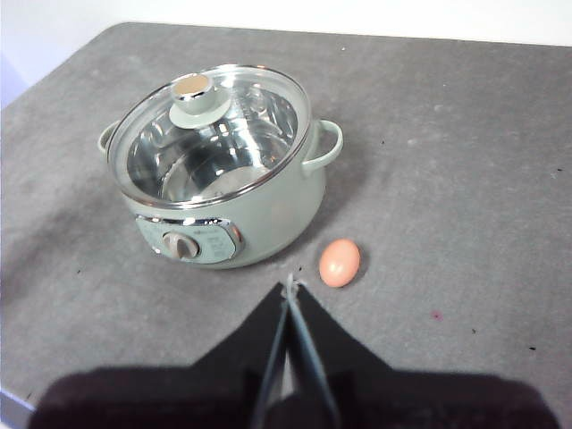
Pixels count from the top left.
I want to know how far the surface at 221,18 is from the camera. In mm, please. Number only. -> 890
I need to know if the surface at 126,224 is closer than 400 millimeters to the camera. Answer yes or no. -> no
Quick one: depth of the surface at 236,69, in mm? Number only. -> 492
